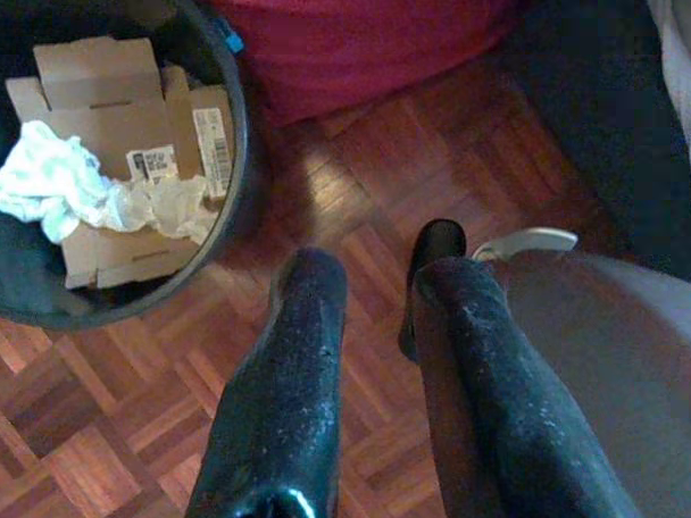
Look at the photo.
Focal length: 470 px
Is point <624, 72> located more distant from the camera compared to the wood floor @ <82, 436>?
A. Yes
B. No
B

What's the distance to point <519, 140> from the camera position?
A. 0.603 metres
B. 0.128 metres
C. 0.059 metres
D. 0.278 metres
A

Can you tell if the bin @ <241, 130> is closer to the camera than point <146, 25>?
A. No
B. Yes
B

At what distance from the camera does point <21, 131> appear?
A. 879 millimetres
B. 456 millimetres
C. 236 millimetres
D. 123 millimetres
B

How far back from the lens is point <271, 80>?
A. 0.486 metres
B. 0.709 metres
A

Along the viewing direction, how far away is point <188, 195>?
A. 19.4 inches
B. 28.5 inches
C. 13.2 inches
A

